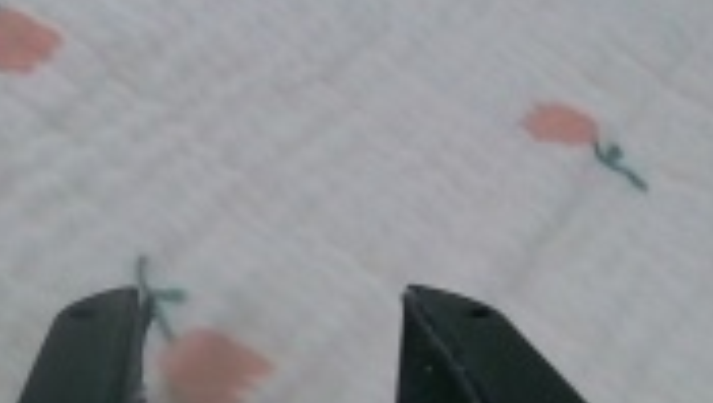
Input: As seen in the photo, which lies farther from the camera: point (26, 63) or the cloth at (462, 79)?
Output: the cloth at (462, 79)
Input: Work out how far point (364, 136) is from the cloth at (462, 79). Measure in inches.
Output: 1.3 inches
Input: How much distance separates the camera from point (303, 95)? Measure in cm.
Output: 18.2 centimetres
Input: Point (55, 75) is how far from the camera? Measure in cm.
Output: 16.5 centimetres
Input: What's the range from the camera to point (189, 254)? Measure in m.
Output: 0.149 metres
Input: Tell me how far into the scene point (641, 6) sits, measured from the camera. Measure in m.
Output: 0.241 metres
